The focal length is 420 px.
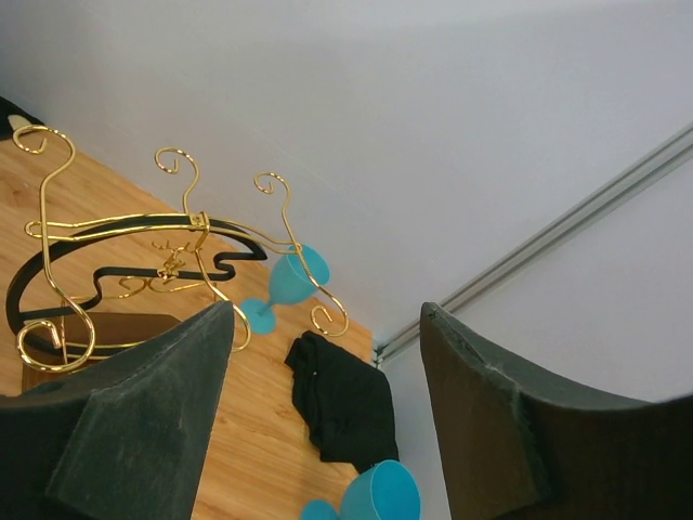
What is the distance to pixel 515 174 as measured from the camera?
2.258 ft

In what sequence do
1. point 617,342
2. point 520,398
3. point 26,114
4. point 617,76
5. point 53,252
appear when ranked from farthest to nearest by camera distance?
point 26,114
point 617,76
point 617,342
point 53,252
point 520,398

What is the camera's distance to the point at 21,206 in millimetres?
608

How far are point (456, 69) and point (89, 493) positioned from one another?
646 millimetres

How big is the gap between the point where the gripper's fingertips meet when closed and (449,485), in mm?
66

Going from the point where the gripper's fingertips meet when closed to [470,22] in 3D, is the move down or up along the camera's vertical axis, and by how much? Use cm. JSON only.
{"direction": "up", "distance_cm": 33.5}

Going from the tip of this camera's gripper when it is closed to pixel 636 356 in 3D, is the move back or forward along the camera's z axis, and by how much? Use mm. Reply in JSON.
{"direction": "forward", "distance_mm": 368}

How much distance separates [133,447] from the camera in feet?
0.260

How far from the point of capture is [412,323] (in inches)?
36.16

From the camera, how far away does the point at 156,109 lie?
0.680m

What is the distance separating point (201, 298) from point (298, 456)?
30.0 centimetres

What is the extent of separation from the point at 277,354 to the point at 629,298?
0.548 metres

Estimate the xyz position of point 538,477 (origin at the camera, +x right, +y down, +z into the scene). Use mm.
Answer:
(29, 33, 62)

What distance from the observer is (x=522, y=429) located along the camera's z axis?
0.065m

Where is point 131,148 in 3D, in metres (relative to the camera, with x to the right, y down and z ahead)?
(-0.368, -0.188, 0.728)

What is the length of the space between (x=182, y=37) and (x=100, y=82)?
166 mm

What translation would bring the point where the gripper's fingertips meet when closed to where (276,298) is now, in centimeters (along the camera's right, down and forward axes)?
(-10.4, 4.9, 55.0)

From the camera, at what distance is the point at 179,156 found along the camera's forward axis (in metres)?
0.728

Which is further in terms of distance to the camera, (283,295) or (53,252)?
(283,295)

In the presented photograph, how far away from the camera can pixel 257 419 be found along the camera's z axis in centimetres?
64.3

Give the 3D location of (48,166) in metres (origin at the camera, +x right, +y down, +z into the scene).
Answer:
(-0.479, -0.148, 0.677)

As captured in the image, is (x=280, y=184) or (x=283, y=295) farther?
(x=280, y=184)

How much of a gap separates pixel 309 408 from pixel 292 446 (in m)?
0.066

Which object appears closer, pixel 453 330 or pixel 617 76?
pixel 453 330

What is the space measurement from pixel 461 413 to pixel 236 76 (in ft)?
2.125

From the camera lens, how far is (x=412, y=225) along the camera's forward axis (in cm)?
77.0

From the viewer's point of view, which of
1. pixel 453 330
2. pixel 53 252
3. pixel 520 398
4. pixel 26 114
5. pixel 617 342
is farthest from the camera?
pixel 26 114
